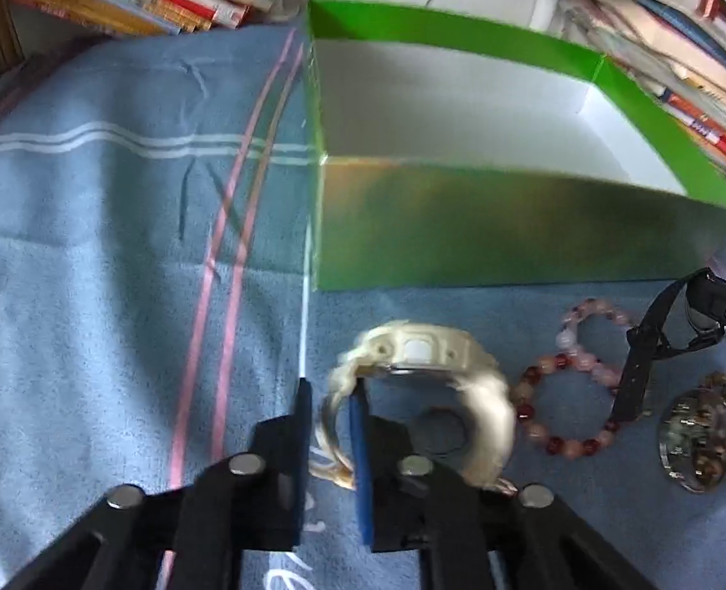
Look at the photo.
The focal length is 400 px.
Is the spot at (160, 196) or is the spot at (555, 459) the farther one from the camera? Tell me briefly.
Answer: The spot at (160, 196) is the more distant one.
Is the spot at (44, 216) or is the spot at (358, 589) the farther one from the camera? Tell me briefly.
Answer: The spot at (44, 216) is the more distant one.
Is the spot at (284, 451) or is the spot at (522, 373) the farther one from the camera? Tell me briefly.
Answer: The spot at (522, 373) is the more distant one.
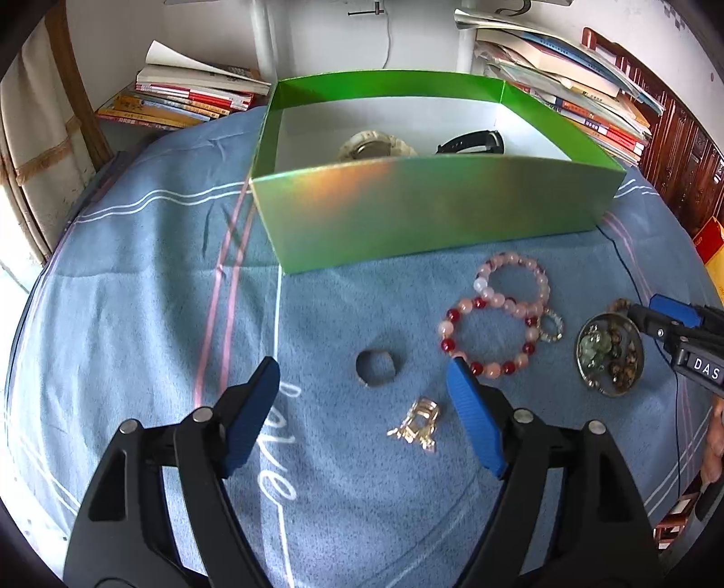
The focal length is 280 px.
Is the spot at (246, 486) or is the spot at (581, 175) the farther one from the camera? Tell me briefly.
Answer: The spot at (581, 175) is the more distant one.
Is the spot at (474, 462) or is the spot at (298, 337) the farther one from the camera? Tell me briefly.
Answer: The spot at (298, 337) is the more distant one.
